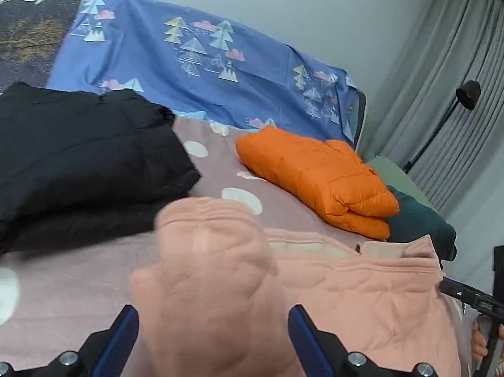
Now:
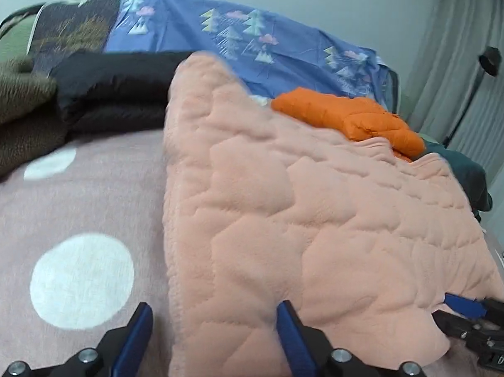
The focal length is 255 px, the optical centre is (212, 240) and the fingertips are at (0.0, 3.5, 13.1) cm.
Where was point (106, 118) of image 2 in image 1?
[48, 238]
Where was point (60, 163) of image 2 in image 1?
[3, 304]
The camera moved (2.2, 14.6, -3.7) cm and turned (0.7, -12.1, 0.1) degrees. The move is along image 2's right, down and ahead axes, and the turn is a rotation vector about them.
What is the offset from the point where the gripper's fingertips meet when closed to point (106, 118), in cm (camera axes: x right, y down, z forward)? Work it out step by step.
In image 1: (48, 238)
Lens distortion: too large to triangulate
Depth ≈ 26.1 cm
Right of the camera ≈ -12.7 cm
Down from the camera ≈ -14.6 cm
From the fingertips = (right, down, depth) - fingertips = (-12.7, -14.6, 26.1) - (0.0, 3.5, 13.1) = (-12.7, -18.1, 13.0) cm
Is that point where the fingertips would close? no
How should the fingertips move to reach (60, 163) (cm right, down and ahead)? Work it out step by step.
In image 1: (3, 304)
Lens distortion: too large to triangulate
Depth ≈ 23.7 cm
Right of the camera ≈ -16.9 cm
Down from the camera ≈ -8.5 cm
From the fingertips = (right, down, depth) - fingertips = (-16.9, -8.5, 23.7) - (0.0, 3.5, 13.1) = (-16.9, -12.0, 10.6) cm
Is that point where the fingertips would close? no
